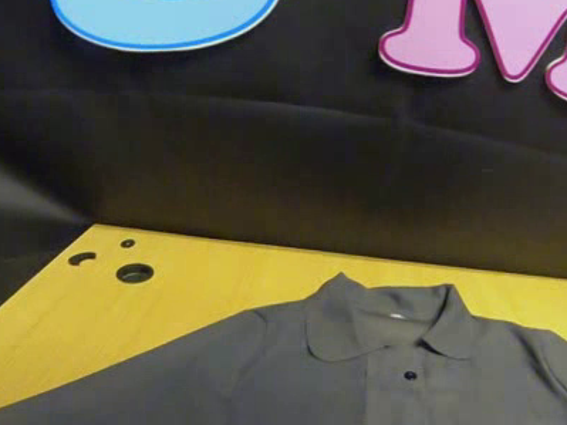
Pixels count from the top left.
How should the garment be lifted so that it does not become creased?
Gently, by both shoulders

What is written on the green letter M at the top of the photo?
The letter M is pink, with no writing visible on it.

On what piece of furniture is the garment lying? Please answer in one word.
Table

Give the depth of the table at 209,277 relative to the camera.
620 millimetres

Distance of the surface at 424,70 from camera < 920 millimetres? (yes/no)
Yes

